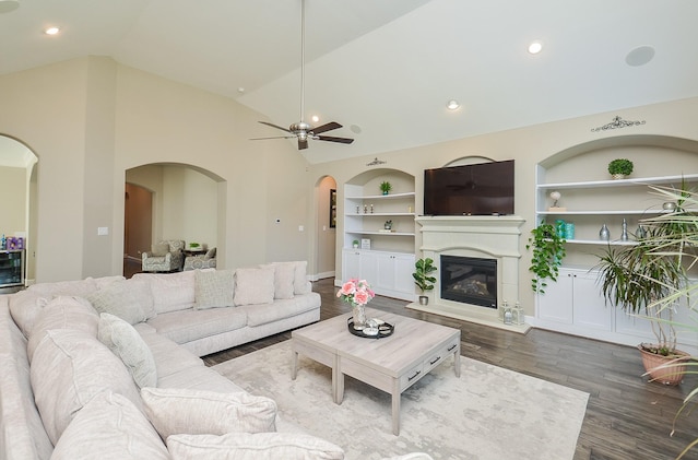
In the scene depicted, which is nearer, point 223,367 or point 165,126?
point 223,367

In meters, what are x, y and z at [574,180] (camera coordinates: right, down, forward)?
(3.22, -0.70, 4.52)

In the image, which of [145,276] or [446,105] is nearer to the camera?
[145,276]

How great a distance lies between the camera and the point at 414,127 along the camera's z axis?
5.33 meters

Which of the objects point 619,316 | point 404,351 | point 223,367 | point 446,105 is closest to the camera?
point 404,351

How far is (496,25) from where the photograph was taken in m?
3.48

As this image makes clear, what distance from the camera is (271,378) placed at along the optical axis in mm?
2910

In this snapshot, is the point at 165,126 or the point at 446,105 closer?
the point at 446,105

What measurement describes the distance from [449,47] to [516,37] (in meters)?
0.73

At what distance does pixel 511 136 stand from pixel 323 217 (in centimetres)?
474

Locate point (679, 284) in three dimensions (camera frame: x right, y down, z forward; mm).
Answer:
(3478, 575, 3315)

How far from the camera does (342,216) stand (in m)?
6.95

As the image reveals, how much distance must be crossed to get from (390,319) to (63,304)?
2.60m

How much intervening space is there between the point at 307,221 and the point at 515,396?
5.79m

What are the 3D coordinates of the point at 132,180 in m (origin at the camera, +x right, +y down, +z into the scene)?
(-6.16, -1.40, 9.02)

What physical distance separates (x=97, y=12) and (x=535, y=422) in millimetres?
5572

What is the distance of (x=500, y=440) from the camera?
2.13m

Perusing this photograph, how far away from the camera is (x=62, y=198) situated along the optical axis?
4.40 m

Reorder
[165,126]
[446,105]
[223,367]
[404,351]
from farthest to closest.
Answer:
[165,126] → [446,105] → [223,367] → [404,351]

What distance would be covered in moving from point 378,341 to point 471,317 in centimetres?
272

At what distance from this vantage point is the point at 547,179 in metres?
4.76

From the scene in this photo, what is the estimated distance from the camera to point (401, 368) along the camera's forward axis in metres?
2.21

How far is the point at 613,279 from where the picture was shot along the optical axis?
3.36m
